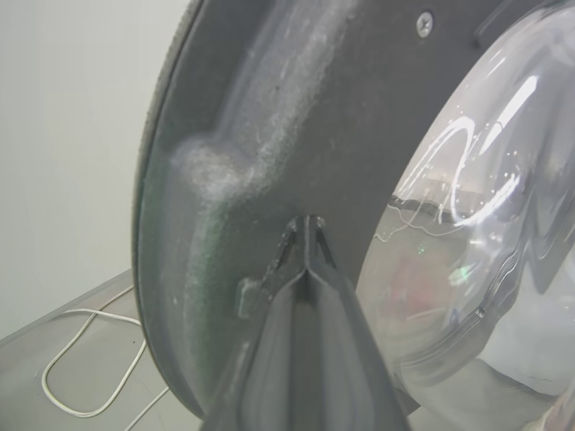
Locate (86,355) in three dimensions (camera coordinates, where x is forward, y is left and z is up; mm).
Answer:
(709, 465, -325)

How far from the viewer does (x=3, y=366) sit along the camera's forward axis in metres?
0.693

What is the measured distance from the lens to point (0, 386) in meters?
0.652

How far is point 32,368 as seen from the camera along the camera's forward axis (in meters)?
0.688

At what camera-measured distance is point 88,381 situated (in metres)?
0.659

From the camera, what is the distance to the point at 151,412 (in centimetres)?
59.5

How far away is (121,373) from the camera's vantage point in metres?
0.669

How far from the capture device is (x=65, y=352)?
0.720 m

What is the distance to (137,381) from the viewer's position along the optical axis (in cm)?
65.0

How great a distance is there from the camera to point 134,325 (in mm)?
768
